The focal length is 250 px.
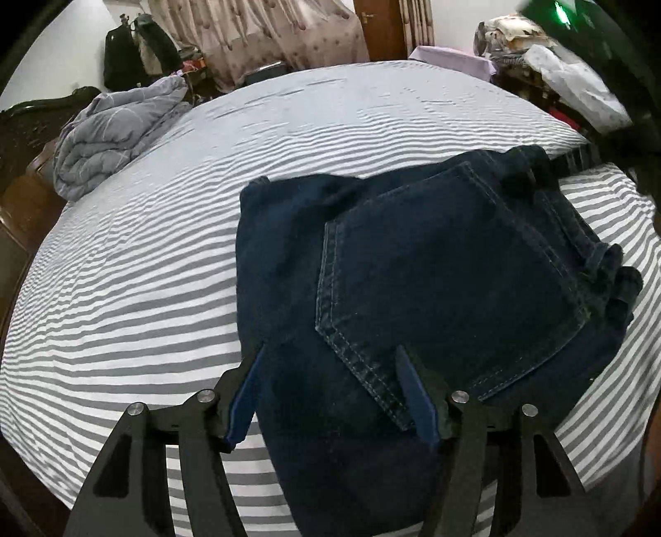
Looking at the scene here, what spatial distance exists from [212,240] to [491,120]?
0.576 meters

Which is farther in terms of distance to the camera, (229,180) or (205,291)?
(229,180)

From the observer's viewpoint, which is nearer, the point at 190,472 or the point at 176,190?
the point at 190,472

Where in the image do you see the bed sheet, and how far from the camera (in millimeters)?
(144, 289), 246 millimeters

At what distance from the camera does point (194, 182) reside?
0.375 meters

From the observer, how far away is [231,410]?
2.76 inches

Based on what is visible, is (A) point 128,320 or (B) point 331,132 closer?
(A) point 128,320

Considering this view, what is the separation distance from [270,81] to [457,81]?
0.862 m

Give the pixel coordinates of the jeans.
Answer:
(434,264)

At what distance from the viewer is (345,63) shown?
7.789 feet

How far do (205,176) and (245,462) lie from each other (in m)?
0.420

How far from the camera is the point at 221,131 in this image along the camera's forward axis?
526mm

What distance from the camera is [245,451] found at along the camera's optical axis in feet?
0.447

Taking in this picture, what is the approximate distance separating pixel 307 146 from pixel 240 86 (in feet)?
10.048

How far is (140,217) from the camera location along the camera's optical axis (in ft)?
1.164

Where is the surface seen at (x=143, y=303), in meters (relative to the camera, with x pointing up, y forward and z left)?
(-0.026, 0.232, 0.210)

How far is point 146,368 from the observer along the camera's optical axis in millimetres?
185

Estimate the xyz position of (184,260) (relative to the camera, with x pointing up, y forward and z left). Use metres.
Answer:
(0.023, 0.258, 0.166)

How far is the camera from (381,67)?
0.841m
